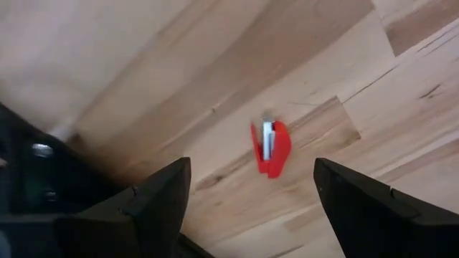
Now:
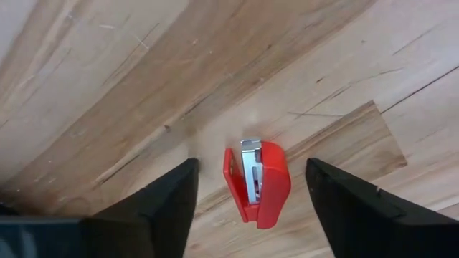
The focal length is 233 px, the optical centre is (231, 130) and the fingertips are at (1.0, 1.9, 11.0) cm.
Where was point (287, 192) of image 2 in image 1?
[287, 153]
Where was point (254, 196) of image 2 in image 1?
[267, 155]
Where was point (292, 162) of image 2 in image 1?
[292, 133]
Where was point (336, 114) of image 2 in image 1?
[316, 104]
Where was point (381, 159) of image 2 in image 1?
[344, 134]
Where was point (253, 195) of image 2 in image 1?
[267, 154]
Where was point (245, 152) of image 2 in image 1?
[266, 123]
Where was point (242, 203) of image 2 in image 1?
[259, 160]
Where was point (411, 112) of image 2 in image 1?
[359, 103]
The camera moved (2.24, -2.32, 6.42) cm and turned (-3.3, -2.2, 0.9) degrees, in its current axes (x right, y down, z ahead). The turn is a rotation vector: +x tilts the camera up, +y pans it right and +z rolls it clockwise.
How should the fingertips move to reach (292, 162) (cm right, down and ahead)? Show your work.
Match in image 1: (292, 133)
Lens distortion: small
Corrected for the turn = (292, 133) rotated by (3.3, 2.2, -0.9) degrees = (302, 118)
Shift in y = 118 − 162 = -44 px
Pixels from centre = 118 − 130 = -12 px
Depth = (focal length × move down − pixels from centre × move ahead) / shift = (233 × (-2.32) − (-12) × 6.42) / (-44) = (-540.56 − (-77.04)) / (-44) = -463.52 / (-44) = 10.5 cm
Right of the camera = (x − centre x) × depth / focal length = (292 − 231) × 10.5 / 233 = 2.7 cm
Down from the camera = (y − centre y) × depth / focal length = (162 − 130) × 10.5 / 233 = 1.4 cm
Offset = (right, down, depth) − fingertips = (2.7, 1.4, 10.5) − (1.0, 1.9, 11.0) = (1.7, -0.5, -0.5) cm
Between the fingers? yes
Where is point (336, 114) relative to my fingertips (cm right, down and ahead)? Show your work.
Match in image 1: (316, 104)
Lens distortion: small
Corrected for the turn = (316, 104) rotated by (3.3, 2.2, -0.9) degrees = (327, 88)
Shift in y = 88 − 114 = -26 px
Pixels from centre = 88 − 130 = -42 px
Depth = (focal length × move down − pixels from centre × move ahead) / shift = (233 × (-2.32) − (-42) × 6.42) / (-26) = (-540.56 − (-269.64)) / (-26) = -270.92 / (-26) = 10.4 cm
Right of the camera = (x − centre x) × depth / focal length = (336 − 231) × 10.4 / 233 = 4.7 cm
Down from the camera = (y − centre y) × depth / focal length = (114 − 130) × 10.4 / 233 = -0.7 cm
Offset = (right, down, depth) − fingertips = (4.7, -0.7, 10.4) − (1.0, 1.9, 11.0) = (3.7, -2.6, -0.6) cm
Between the fingers? no
